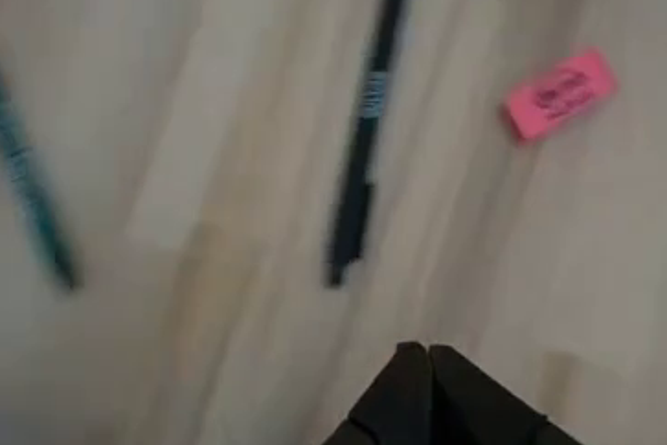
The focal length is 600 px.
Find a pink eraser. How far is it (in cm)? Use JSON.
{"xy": [555, 96], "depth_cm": 23.9}
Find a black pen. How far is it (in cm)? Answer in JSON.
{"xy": [355, 195], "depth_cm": 22.8}
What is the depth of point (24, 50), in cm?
20.9
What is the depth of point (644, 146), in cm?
25.2
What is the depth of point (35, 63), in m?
0.210
